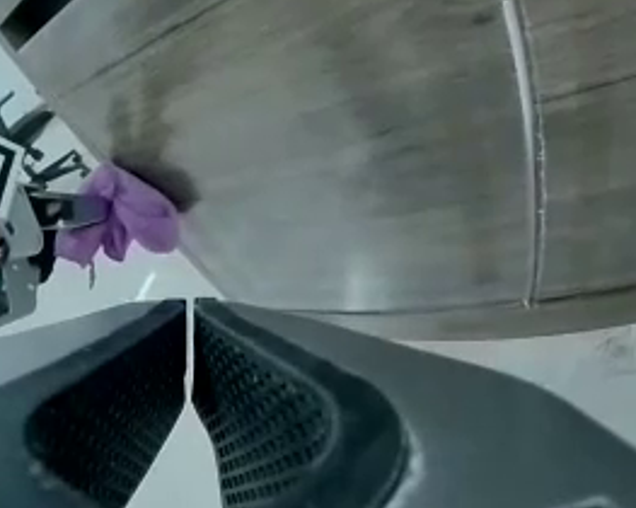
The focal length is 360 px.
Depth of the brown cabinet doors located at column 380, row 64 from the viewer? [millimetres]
210

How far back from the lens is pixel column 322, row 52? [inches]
8

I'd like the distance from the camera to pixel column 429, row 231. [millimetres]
339

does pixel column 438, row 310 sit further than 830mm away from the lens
no

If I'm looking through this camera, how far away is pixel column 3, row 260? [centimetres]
21

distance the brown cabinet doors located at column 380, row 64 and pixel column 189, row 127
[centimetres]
16

